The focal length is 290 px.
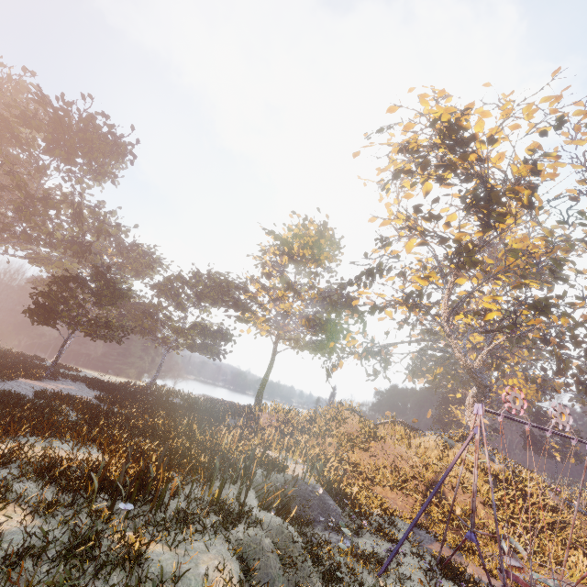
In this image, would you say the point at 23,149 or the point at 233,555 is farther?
the point at 23,149

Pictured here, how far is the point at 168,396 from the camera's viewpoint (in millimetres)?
29578

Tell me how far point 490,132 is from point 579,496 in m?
20.5

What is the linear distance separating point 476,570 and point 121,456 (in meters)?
15.3

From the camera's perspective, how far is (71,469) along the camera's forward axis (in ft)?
26.3

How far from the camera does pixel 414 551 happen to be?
12039mm

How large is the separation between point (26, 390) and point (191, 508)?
13.9 m

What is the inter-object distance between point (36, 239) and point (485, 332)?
4424cm

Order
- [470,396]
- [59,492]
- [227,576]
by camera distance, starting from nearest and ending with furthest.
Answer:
[227,576]
[59,492]
[470,396]

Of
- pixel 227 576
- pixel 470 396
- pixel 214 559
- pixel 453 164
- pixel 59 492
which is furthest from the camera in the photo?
pixel 470 396

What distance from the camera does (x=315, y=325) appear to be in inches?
1834

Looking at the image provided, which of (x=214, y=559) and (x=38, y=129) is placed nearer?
(x=214, y=559)

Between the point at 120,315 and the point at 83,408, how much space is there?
103 feet

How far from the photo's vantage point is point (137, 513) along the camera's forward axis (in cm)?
637

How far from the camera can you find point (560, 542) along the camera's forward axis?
16562 mm

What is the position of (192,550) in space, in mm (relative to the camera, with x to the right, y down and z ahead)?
(-2065, 5242, 5980)

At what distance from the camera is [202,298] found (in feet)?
137

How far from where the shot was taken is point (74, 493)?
625 cm

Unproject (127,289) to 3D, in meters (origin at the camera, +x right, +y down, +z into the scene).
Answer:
(-12.93, -0.32, 22.92)

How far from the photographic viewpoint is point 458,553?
1335 centimetres

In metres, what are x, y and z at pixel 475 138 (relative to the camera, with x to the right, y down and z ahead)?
(10.58, -8.98, 17.06)

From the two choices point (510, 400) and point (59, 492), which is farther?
point (510, 400)

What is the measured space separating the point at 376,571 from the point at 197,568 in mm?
7271
